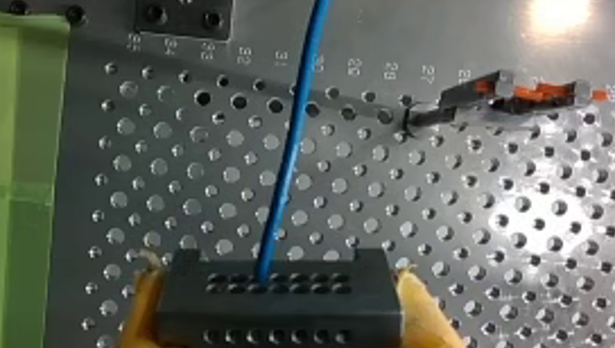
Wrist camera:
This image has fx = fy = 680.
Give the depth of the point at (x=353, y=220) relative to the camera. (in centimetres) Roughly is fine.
roughly 38 cm
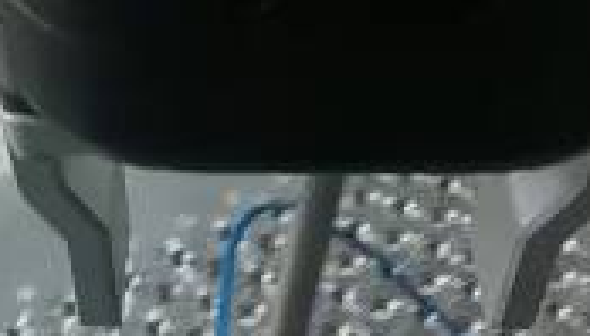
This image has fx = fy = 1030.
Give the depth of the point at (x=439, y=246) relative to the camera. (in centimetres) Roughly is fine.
roughly 36 cm
